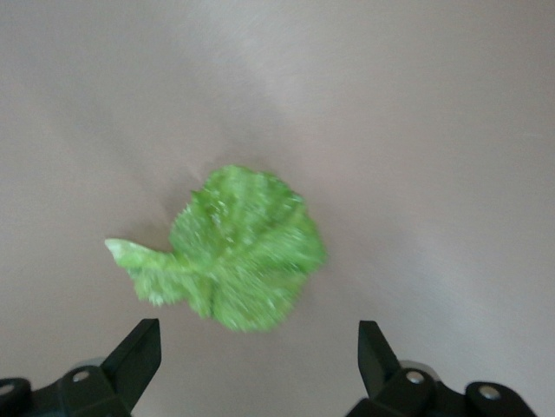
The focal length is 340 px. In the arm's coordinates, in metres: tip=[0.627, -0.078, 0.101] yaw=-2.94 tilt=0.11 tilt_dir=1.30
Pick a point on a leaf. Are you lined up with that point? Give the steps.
Leaf: pixel (238, 252)
Going straight down, the gripper lands at: (273, 268)
Error right in the image ≈ -0.026 m
Error up in the image ≈ 0.013 m
Image right, in the arm's axes = (cos(yaw), sin(yaw)) = (cos(-2.94), sin(-2.94)) = (-0.980, -0.200)
Image up, in the arm's axes = (-sin(yaw), cos(yaw)) = (0.200, -0.980)
Move = error right · image right + error up · image up = -0.026 · (-0.980, -0.200) + 0.013 · (0.200, -0.980) = (0.028, -0.008) m
Goal = tip + move = (0.627, -0.078) + (0.028, -0.008) = (0.655, -0.086) m
Distance to move = √(0.028² + (-0.008)²) = 0.029 m
Lined up (within 0.02 m)? 0.029 ≥ 0.02, so no
